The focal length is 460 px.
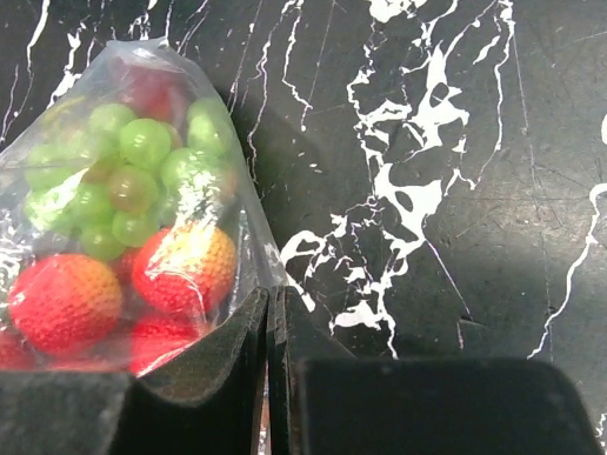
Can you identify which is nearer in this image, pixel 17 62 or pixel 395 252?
pixel 395 252

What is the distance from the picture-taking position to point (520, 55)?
6.69 inches

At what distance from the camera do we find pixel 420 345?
0.176 m

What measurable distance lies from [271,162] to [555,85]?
115 millimetres

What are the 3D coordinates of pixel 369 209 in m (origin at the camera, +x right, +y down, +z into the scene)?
(0.027, -0.007, 0.190)

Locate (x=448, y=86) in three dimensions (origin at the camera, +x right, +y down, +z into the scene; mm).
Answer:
(56, -54, 180)

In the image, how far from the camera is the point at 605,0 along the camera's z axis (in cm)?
16.0

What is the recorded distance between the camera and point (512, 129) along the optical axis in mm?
169

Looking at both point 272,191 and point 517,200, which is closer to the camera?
point 517,200

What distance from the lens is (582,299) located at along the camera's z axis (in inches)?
6.11

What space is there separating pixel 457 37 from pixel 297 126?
7.3 cm

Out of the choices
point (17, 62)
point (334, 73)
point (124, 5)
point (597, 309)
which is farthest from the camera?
point (17, 62)

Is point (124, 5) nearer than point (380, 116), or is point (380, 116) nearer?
point (380, 116)

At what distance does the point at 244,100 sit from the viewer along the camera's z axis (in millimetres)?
220

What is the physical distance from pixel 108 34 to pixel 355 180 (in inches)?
6.88

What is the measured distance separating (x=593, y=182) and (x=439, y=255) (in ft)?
0.185

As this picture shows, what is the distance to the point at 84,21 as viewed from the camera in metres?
0.273

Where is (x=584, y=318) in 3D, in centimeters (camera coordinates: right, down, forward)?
(9.4, 3.0, 15.5)

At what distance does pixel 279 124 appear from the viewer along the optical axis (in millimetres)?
211

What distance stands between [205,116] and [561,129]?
13.5 cm

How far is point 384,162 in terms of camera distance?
0.188 meters

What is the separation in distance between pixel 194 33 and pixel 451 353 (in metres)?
0.194

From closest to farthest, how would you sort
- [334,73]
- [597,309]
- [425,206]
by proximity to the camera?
[597,309], [425,206], [334,73]
